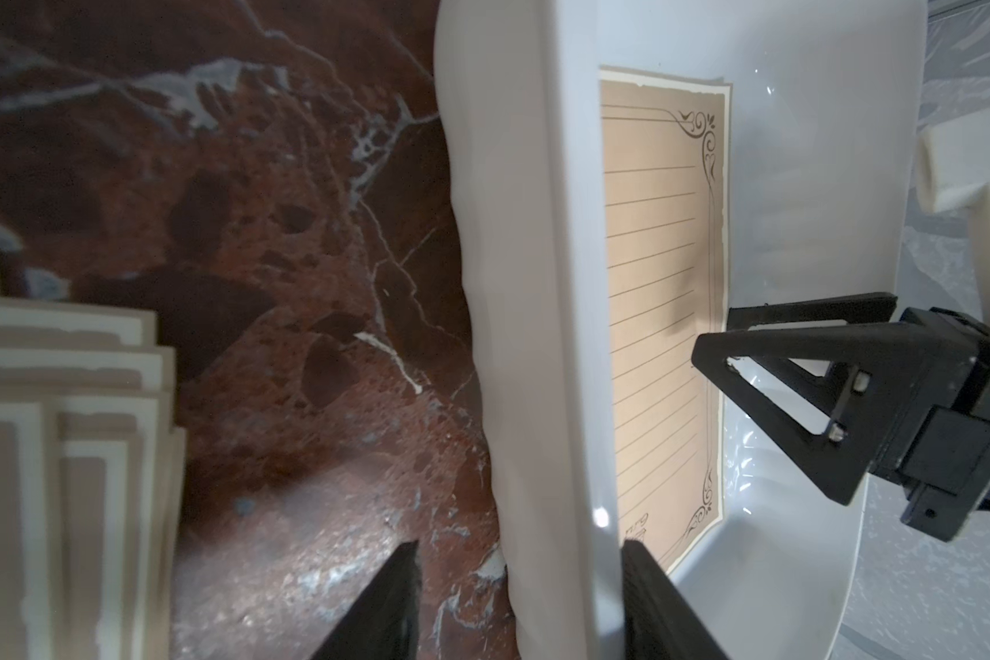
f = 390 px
### how much to nudge the hand left or right for the ruled paper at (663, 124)
Give it in centimetres. Roughly is fine.
7 cm to the right

### How much approach distance remains between the fingertips and the ruled paper? Give it in centimetres. Roughly is fine.
14 cm

